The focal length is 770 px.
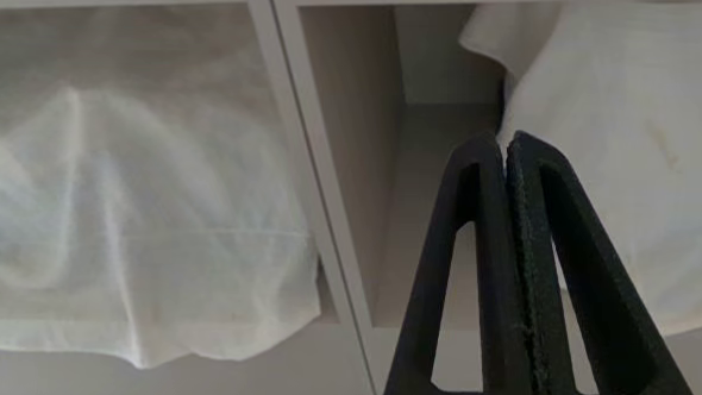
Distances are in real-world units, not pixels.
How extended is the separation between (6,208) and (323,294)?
34.0cm

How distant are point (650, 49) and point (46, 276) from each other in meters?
0.66

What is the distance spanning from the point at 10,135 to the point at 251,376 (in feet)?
1.19

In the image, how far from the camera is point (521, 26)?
26.81 inches

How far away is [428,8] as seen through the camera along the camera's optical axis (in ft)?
3.04

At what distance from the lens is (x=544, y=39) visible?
2.097ft

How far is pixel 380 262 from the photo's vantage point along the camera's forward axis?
2.714 feet

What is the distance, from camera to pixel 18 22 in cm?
86.5

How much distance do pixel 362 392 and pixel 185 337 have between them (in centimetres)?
21.4

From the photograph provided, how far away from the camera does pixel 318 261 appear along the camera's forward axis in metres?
0.83

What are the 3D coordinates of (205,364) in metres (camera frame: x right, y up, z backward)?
(-0.160, -0.187, -0.900)

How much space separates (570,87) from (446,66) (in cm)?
36.0

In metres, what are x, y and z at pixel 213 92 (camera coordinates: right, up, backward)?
(-0.130, 0.104, -0.778)

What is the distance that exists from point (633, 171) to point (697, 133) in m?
0.07

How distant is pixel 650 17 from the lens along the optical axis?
0.59 metres

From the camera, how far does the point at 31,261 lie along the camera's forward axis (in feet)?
2.87

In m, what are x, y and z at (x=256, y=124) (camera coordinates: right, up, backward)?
(-0.089, 0.073, -0.778)

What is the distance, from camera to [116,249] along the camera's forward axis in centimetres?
82.1
